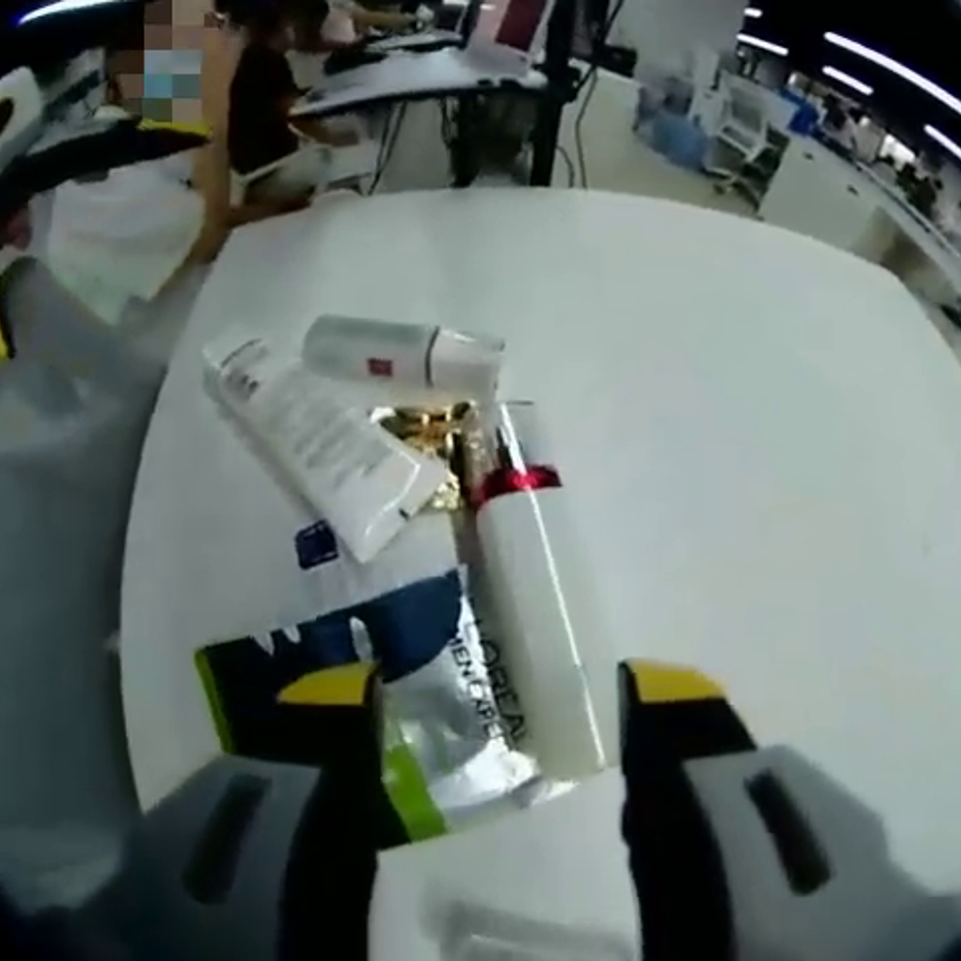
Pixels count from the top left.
1. The white bottle at pixel x=559, y=659: how wide?
39 mm.
2. If I drew a straight line from the white bottle at pixel x=559, y=659 to the white tube at pixel x=319, y=445, how long would it be?
148 mm.
3. Which is closest to the camera between the white tube at pixel x=319, y=445 and the white bottle at pixel x=559, y=659?
The white bottle.
